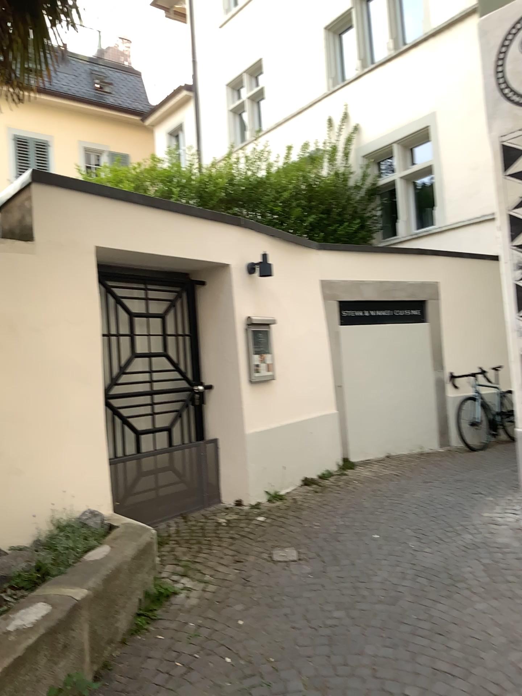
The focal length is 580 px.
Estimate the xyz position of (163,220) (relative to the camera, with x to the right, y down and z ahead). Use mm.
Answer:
(-763, -970, 4492)

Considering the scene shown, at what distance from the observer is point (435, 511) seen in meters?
4.64

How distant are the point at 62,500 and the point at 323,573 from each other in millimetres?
1678

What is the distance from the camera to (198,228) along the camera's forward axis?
4820mm

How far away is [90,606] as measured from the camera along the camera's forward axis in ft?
8.45

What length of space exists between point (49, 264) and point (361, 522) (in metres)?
2.95

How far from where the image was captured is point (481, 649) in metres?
2.70

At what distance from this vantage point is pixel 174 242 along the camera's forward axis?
15.0 feet

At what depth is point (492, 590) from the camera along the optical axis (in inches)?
129

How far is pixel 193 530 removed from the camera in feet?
14.5

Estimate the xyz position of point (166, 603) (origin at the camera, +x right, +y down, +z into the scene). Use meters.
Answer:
(-0.53, 1.43, 3.23)

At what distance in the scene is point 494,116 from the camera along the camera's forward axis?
194 inches

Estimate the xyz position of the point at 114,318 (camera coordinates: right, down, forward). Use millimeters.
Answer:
(-1172, -221, 4617)

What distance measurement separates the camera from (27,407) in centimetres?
352

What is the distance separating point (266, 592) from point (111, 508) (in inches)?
48.8

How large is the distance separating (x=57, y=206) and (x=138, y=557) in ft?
7.32

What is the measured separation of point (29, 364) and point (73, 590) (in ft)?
4.93

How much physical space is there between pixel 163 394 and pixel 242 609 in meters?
2.21
